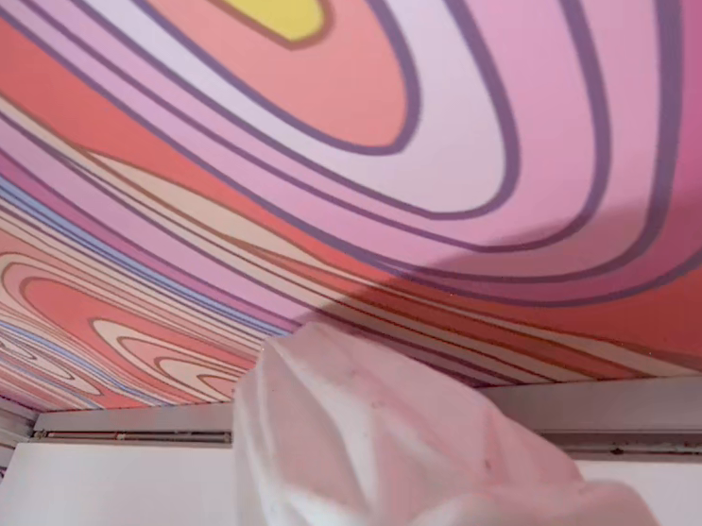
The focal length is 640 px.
**Question:** Tell me the distance from the camera to the spot at pixel (625, 154).
[A] 26.1cm [B] 17.8cm
**Answer:** [B] 17.8cm

**Question:** What's the z-distance of the spot at pixel (507, 212) from the camera?
[A] 21.2cm [B] 10.8cm
**Answer:** [A] 21.2cm

**Question:** Along the camera's viewing axis, how much farther is the spot at pixel (127, 226) than the spot at pixel (546, 159)?
[A] 3.4cm [B] 20.1cm [C] 11.1cm [D] 6.2cm
**Answer:** [C] 11.1cm

**Question:** I'd like the distance from the camera to the spot at pixel (573, 45).
[A] 4.1cm [B] 15.5cm [C] 8.0cm
**Answer:** [B] 15.5cm

**Question:** distance camera the spot at pixel (393, 187)
[A] 21.9cm [B] 77.2cm [C] 41.1cm
**Answer:** [A] 21.9cm

**Question:** How far is the spot at pixel (127, 226) located from the spot at pixel (393, 187)?
[A] 3.0cm [B] 6.6cm [C] 14.6cm [D] 1.4cm
**Answer:** [C] 14.6cm

**Question:** Check whether the distance from the camera to the spot at pixel (167, 23) exceeds 10cm.
[A] Yes [B] No
**Answer:** [A] Yes

